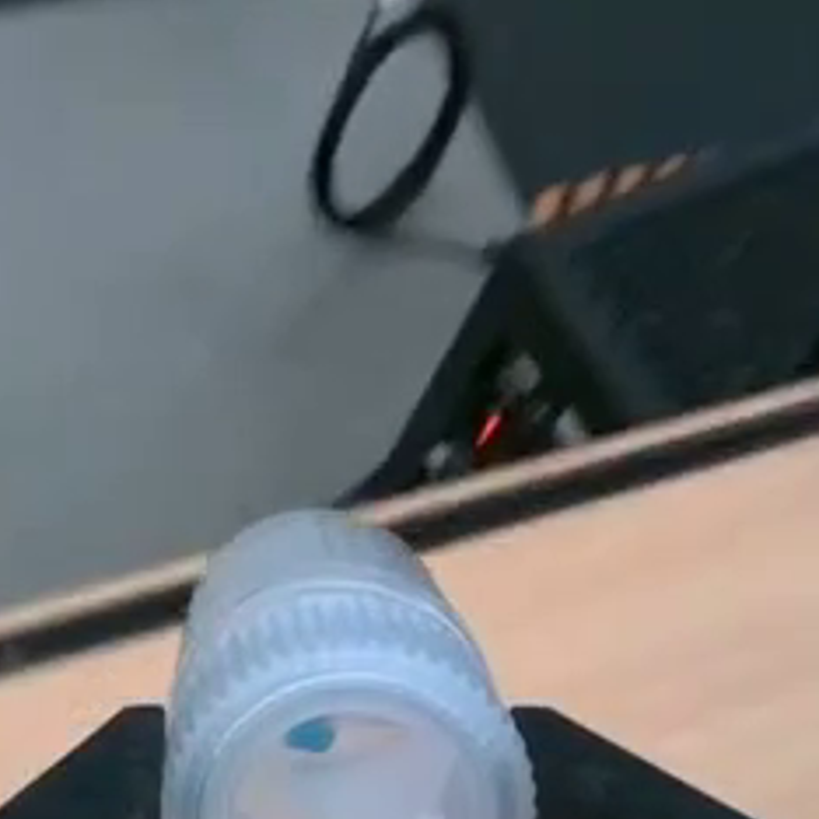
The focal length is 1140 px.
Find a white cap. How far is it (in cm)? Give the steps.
Position in the image: (348, 768)
Opposite edges: (169, 745), (519, 745)
Size in the image = 519 - 169 = 350 px
Real size: about 2.7 cm
Distance from the camera = focal length * real size / size in the image = 1140 * 2.7 / 350 = 8.8 cm
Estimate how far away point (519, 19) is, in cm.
157.3
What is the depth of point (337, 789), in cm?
9.0
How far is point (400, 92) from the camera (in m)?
1.534
